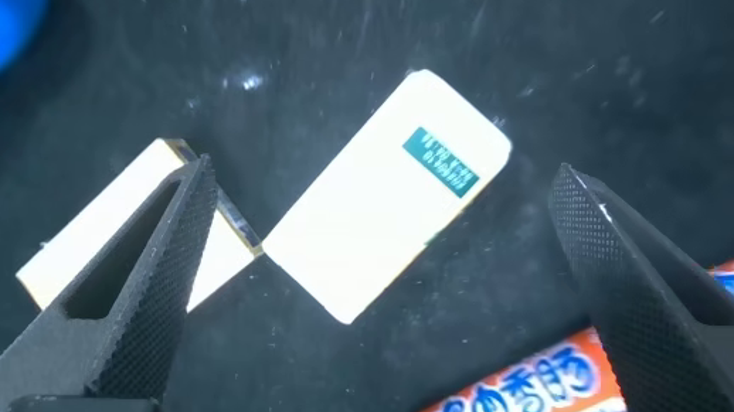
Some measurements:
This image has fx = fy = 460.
what's the real distance the orange-and-white snack wrapper @ <564, 380> to the white carton @ <386, 196>
(Unit: centimetres) A rough figure will do.
Taking depth into account, the orange-and-white snack wrapper @ <564, 380> and the white carton @ <386, 196> are 9 centimetres apart.
distance from camera to the white carton @ <386, 196>? (Unit: centimetres) A rough figure will do.
The distance between the lens and the white carton @ <386, 196> is 15 centimetres.
I want to know how far the spot at <152, 179> is from the spot at <388, 176>. (Unit: centimetres) A rough figure will do.
From the spot at <152, 179> to the spot at <388, 176> it is 10 centimetres.
